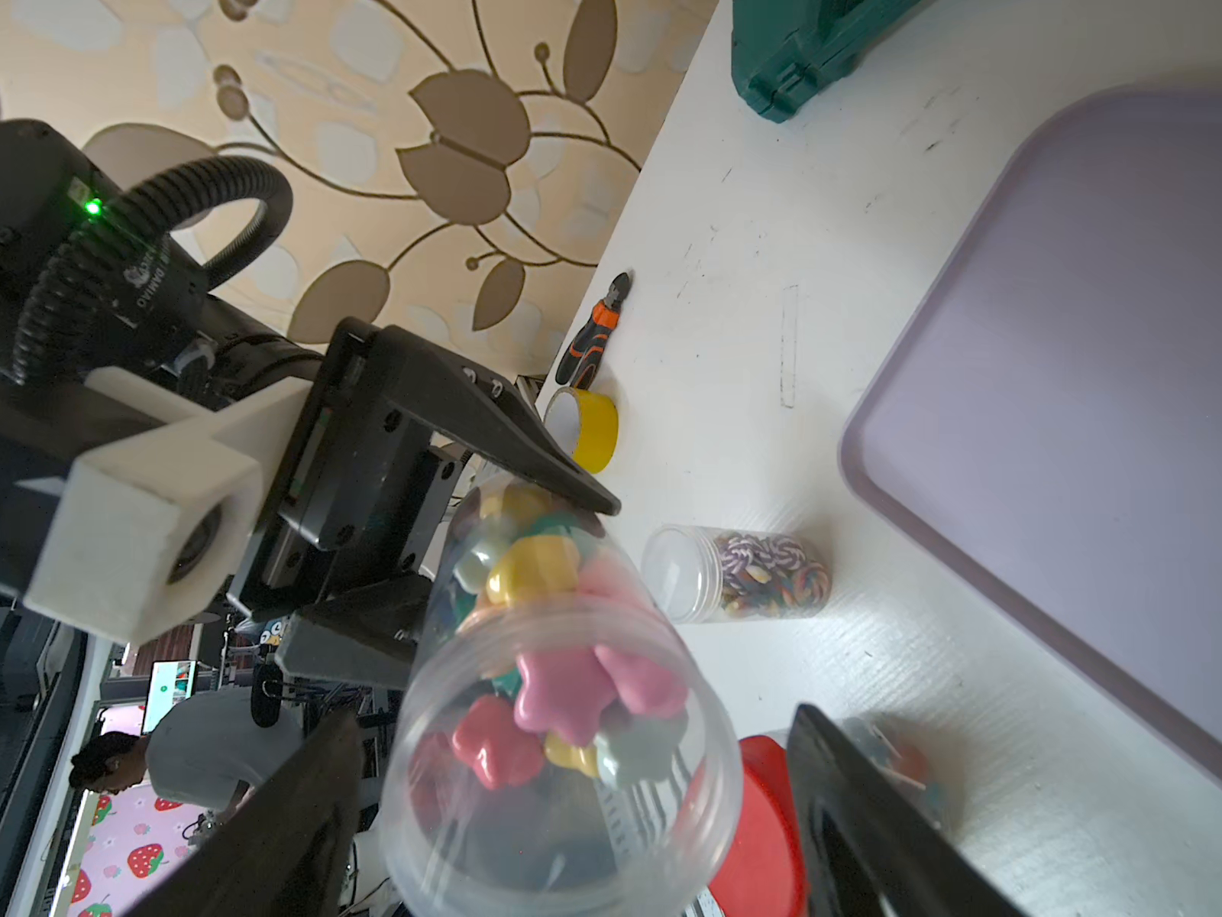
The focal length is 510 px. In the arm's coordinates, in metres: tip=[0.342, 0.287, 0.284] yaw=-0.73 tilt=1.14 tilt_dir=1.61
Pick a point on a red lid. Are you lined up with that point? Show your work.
Red lid: pixel (759, 886)
Going straight down, the gripper lands at: (1052, 655)
Error right in the image ≈ -0.079 m
Error up in the image ≈ -0.088 m
Image right, in the arm's axes = (cos(yaw), sin(yaw)) = (cos(-0.73), sin(-0.73)) = (0.745, -0.667)
Image up, in the arm's axes = (-sin(yaw), cos(yaw)) = (0.667, 0.745)
Move = error right * image right + error up * image up = -0.079 * (0.745, -0.667) + (-0.088) * (0.667, 0.745) = (-0.118, -0.013) m
Goal = tip + move = (0.342, 0.287) + (-0.118, -0.013) = (0.224, 0.274) m
Length of the move = sqrt((-0.118)^2 + (-0.013)^2) = 0.119 m
Lined up (within 0.02 m)? 0.119 >= 0.02, so no
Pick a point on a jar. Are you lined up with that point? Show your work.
Jar: pixel (719, 575)
Going straight down, the gripper lands at: (1052, 655)
Error right in the image ≈ -0.109 m
Error up in the image ≈ 0.034 m
Image right, in the arm's axes = (cos(yaw), sin(yaw)) = (cos(-0.73), sin(-0.73)) = (0.745, -0.667)
Image up, in the arm's axes = (-sin(yaw), cos(yaw)) = (0.667, 0.745)
Move = error right * image right + error up * image up = -0.109 * (0.745, -0.667) + 0.034 * (0.667, 0.745) = (-0.059, 0.098) m
Goal = tip + move = (0.342, 0.287) + (-0.059, 0.098) = (0.283, 0.385) m
Length of the move = sqrt((-0.059)^2 + 0.098^2) = 0.114 m
Lined up (within 0.02 m)? 0.114 >= 0.02, so no
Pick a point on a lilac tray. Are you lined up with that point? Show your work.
Lilac tray: pixel (1065, 431)
Going straight down, the gripper lands at: (1052, 655)
Error right in the image ≈ 0.022 m
Error up in the image ≈ 0.096 m
Image right, in the arm's axes = (cos(yaw), sin(yaw)) = (cos(-0.73), sin(-0.73)) = (0.745, -0.667)
Image up, in the arm's axes = (-sin(yaw), cos(yaw)) = (0.667, 0.745)
Move = error right * image right + error up * image up = 0.022 * (0.745, -0.667) + 0.096 * (0.667, 0.745) = (0.080, 0.057) m
Goal = tip + move = (0.342, 0.287) + (0.080, 0.057) = (0.422, 0.344) m
Length of the move = sqrt(0.080^2 + 0.057^2) = 0.098 m
Lined up (within 0.02 m)? 0.098 >= 0.02, so no
